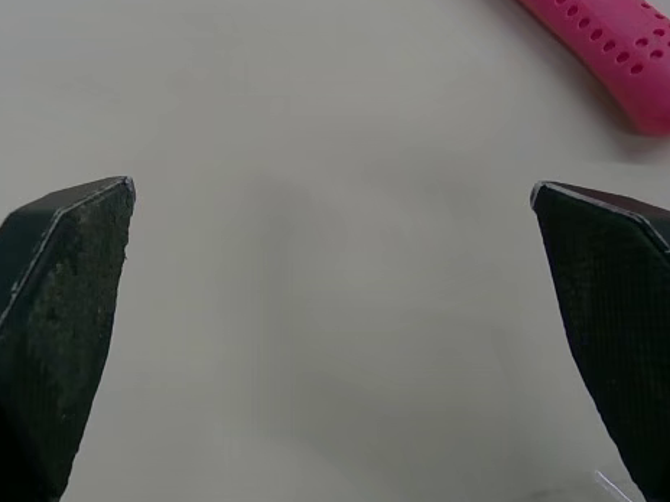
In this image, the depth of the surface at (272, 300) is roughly 0.139 metres.
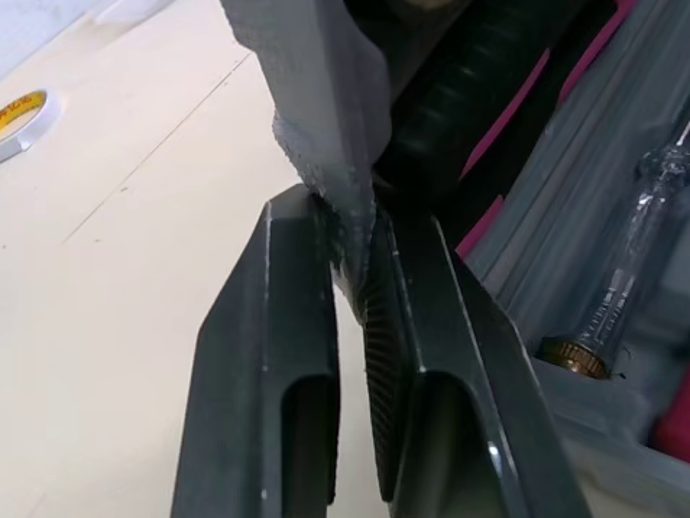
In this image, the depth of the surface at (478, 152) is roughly 0.090 metres.
